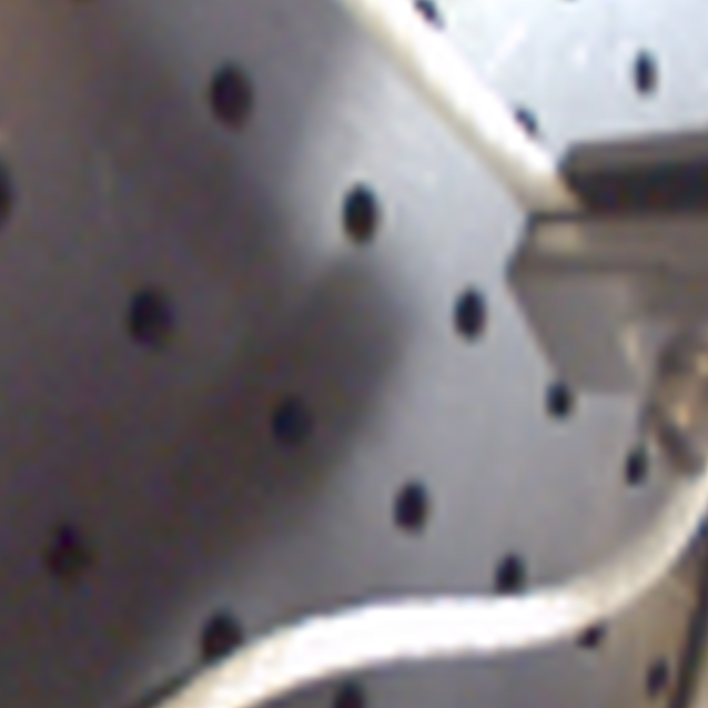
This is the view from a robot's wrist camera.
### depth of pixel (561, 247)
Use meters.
I'd estimate 0.125 m.

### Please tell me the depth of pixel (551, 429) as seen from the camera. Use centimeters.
I'd estimate 18.0 cm.

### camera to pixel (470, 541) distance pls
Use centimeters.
That's 17.0 cm.

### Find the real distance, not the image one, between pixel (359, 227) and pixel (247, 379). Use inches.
roughly 1.2 in

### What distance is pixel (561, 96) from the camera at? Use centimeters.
Roughly 17.7 cm.

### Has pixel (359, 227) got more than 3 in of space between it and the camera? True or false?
True

